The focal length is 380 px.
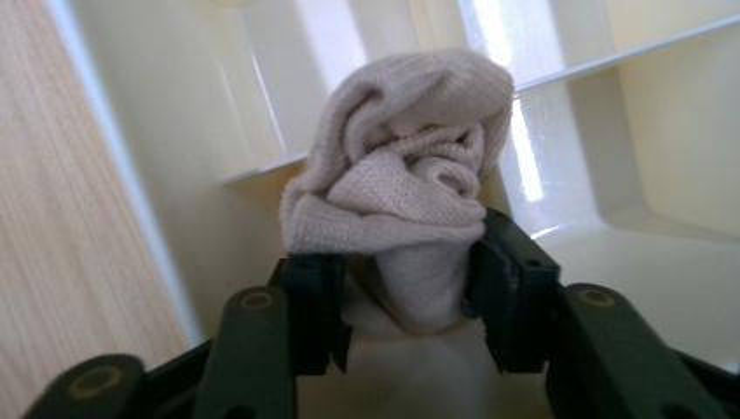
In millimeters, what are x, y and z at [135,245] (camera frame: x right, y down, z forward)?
(-87, 13, 141)

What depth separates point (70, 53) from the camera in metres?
0.130

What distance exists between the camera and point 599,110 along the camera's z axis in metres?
0.132

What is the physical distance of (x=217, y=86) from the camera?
0.432ft

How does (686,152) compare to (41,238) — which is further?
(41,238)

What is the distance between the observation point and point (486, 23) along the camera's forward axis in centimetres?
12.8

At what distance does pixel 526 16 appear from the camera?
0.127m

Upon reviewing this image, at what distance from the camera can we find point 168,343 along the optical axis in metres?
0.147

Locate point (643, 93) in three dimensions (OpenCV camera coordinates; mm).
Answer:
(90, -38, 123)

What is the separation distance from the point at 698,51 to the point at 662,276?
0.082 meters

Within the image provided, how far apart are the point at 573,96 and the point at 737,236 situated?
8.1 cm

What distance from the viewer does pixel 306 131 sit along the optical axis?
0.134m

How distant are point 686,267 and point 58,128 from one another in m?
0.236

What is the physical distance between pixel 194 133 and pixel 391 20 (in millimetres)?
79

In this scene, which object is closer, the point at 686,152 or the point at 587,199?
the point at 686,152

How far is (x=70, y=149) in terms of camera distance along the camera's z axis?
13.5 cm

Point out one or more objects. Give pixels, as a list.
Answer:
- rolled beige sock (402,185)
